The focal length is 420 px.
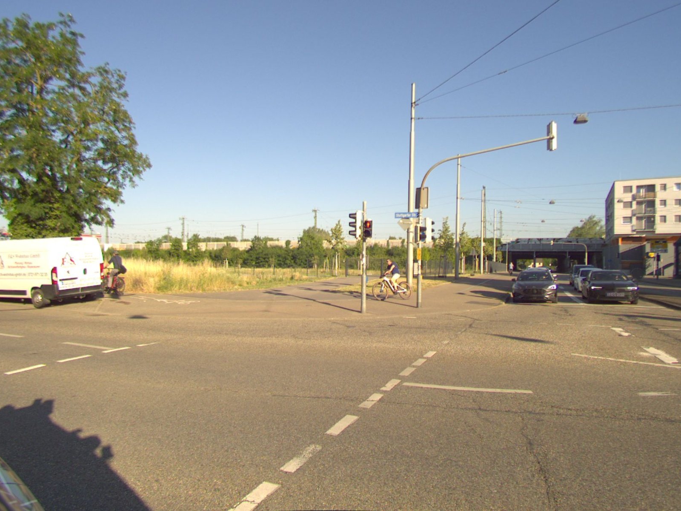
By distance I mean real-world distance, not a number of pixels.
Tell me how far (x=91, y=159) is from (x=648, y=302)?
32.5 meters

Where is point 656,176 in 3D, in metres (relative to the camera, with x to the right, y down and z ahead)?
(57.22, -13.87, 78.15)

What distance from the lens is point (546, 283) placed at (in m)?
18.3

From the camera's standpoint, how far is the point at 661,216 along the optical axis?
77.9 metres

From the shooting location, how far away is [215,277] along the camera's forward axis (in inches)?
951

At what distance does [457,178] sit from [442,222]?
502cm

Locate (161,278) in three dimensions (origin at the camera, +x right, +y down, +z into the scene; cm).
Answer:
(-865, 110, 2038)

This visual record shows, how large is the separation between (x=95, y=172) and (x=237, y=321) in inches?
880

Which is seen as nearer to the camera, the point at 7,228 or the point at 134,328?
the point at 134,328

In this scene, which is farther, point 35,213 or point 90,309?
point 35,213

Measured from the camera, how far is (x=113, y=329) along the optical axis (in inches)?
378

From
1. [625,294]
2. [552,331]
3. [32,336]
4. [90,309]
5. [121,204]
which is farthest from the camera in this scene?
[121,204]

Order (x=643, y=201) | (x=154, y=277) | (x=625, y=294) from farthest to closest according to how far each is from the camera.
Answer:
(x=643, y=201)
(x=154, y=277)
(x=625, y=294)

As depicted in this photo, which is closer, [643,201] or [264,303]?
[264,303]

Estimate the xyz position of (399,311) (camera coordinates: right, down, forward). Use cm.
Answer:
(195, 181, 1429)

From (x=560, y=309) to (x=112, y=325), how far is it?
1427cm

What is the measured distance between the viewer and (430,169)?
49.9 feet

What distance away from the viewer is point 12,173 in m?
24.0

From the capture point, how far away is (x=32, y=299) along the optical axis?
590 inches

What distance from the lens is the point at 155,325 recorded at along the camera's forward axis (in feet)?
34.5

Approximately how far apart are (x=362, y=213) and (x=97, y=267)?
418 inches

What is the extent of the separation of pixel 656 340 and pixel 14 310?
18402mm

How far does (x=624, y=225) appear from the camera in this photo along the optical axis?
80.4m
